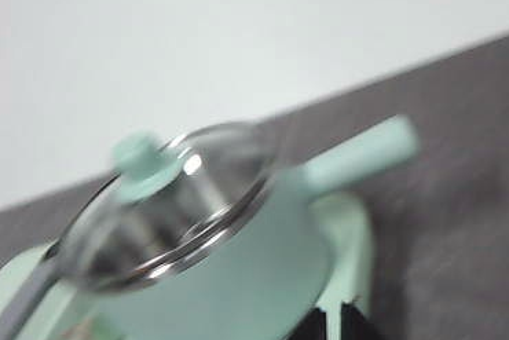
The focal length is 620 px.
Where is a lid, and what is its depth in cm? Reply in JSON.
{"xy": [186, 193], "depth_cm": 40.6}
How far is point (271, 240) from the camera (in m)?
0.367
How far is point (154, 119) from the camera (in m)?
0.887
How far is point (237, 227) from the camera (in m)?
0.348
